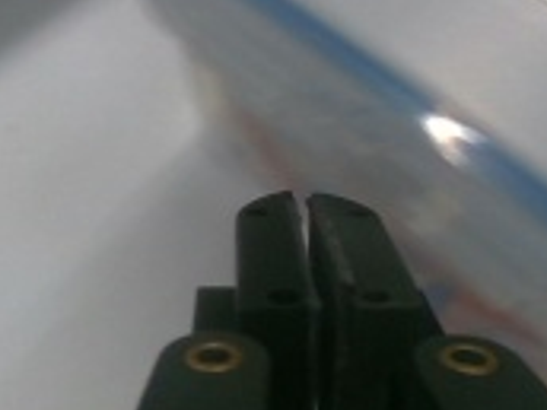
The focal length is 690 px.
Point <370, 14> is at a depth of 19 cm.
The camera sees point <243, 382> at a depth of 7 cm.
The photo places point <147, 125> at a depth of 17 cm.
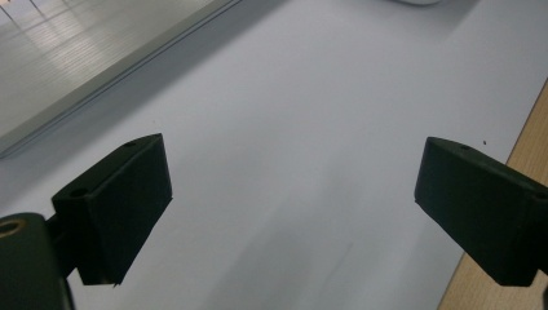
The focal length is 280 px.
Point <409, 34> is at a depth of 23 cm.
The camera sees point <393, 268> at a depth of 14 cm.
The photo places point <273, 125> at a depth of 19 cm.
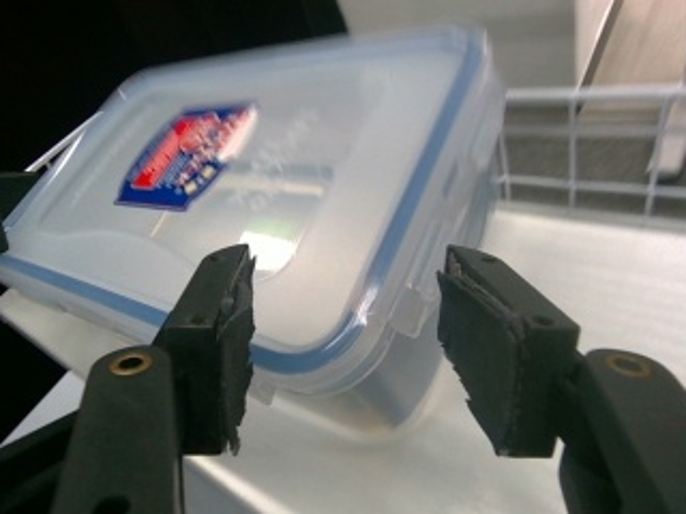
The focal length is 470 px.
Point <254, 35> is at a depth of 127 cm.
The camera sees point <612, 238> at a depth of 18 cm.
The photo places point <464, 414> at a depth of 15 cm.
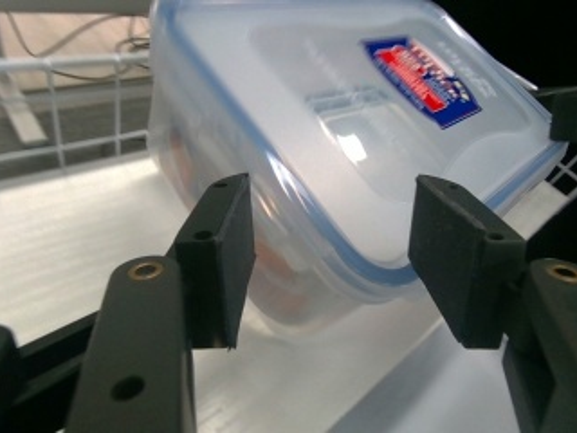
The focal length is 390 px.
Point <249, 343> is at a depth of 34 cm.
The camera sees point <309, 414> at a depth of 32 cm.
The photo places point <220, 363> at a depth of 33 cm.
